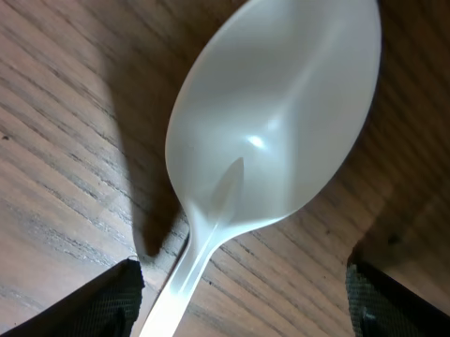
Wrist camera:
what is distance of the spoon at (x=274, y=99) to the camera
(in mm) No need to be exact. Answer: 68
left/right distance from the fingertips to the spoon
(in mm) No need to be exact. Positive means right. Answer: +8
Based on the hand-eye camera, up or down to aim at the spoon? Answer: up
